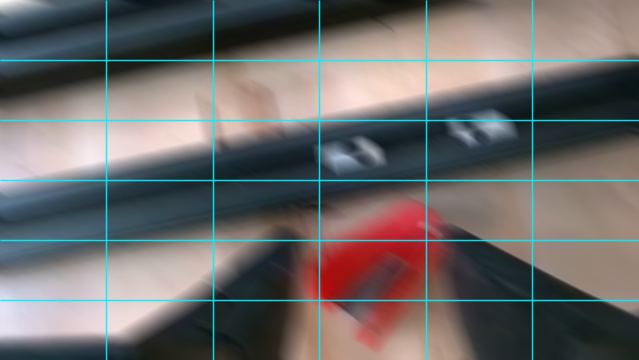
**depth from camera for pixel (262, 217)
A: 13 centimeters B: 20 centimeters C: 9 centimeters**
A

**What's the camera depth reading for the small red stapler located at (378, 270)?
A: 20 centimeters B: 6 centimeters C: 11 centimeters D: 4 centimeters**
C

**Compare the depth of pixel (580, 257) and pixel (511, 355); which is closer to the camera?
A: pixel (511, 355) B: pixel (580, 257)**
A

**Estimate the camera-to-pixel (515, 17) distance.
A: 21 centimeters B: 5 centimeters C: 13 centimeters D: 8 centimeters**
C

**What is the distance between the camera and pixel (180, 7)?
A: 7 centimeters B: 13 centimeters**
B

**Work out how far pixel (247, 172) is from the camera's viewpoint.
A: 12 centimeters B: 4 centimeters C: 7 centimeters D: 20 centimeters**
A

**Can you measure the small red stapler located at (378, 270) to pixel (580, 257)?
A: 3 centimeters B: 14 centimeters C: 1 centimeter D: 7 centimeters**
D

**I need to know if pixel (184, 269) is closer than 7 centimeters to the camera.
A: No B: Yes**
A

